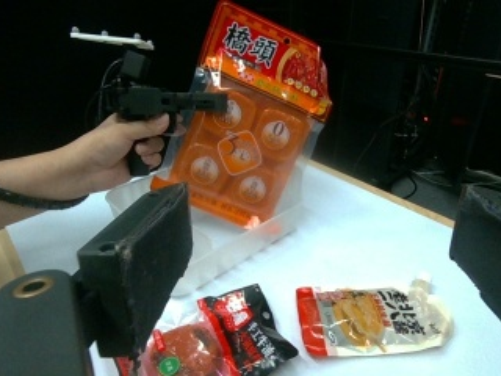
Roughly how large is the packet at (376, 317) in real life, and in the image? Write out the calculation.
Real size ≈ 16.0 cm
Edge pixels: (300, 325), (447, 311)
Apparent size = √((447 - 300)² + (325 - 311)²) = 148 px
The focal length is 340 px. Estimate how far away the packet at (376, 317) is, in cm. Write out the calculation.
Depth = focal length × real size / apparent size = 340 × 16.0 / 148 = 36.8 cm
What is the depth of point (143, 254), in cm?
7.0
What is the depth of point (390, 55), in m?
1.226
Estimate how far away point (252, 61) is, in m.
0.451
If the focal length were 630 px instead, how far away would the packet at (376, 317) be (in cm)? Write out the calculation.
Depth = focal length × real size / apparent size = 630 × 16.0 / 148 = 68.1 cm
